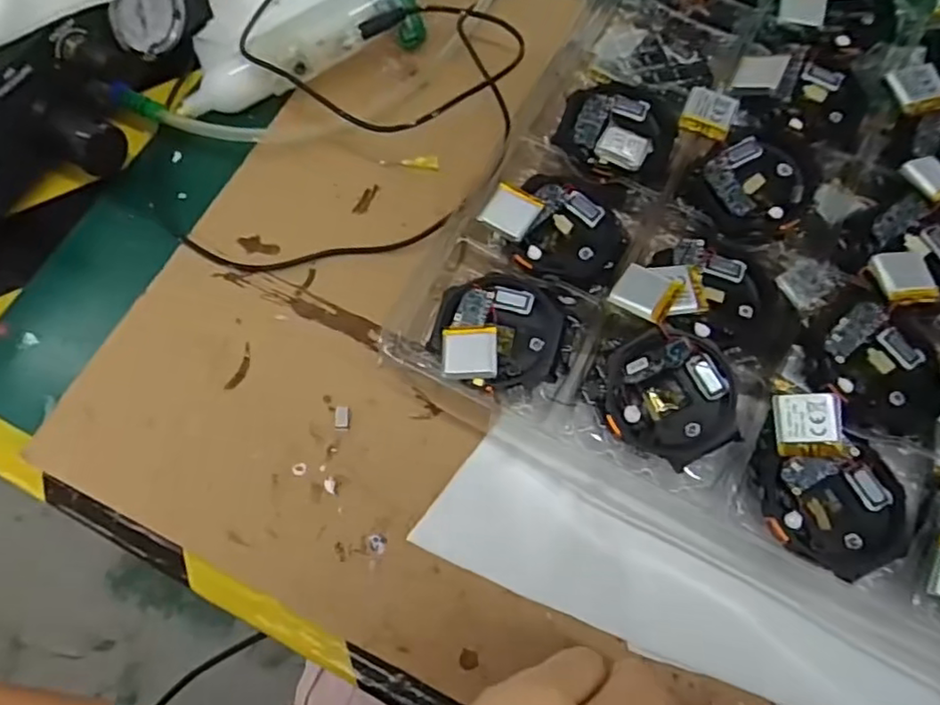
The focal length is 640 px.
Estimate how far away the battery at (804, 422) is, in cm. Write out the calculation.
Endpoints: (773, 426), (842, 426)
Physical span ≈ 2.5 cm
Apparent span = 842 - 773 = 69 px
Depth = focal length × physical span / apparent span = 640 × 2.5 / 69 = 23.2 cm
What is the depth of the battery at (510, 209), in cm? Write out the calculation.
Endpoints: (523, 191), (497, 232)
Physical span ≈ 2.1 cm
Apparent span = √((523 - 497)² + (232 - 191)²) = 49 px
Depth = focal length × physical span / apparent span = 640 × 2.1 / 49 = 27.4 cm
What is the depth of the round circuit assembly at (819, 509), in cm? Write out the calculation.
Endpoints: (760, 511), (906, 511)
Physical span ≈ 5.4 cm
Apparent span = 906 - 760 = 146 px
Depth = focal length × physical span / apparent span = 640 × 5.4 / 146 = 23.7 cm
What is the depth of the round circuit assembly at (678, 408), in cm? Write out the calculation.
Endpoints: (676, 330), (676, 472)
Physical span ≈ 5.5 cm
Apparent span = 472 - 330 = 142 px
Depth = focal length × physical span / apparent span = 640 × 5.5 / 142 = 24.8 cm
